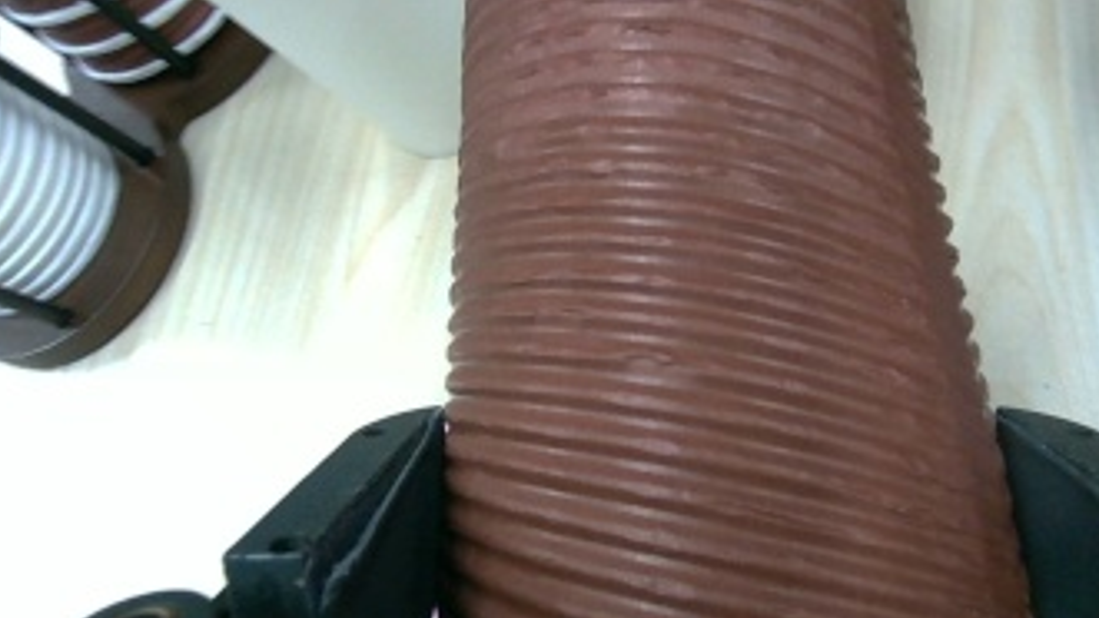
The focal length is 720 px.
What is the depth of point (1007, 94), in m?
0.192
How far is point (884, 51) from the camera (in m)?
0.083
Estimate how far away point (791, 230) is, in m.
0.071
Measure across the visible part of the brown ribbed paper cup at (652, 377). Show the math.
True span: about 5.8 cm
Edge pixels: (453, 377), (977, 377)
Apparent span = 977 - 453 = 524 px
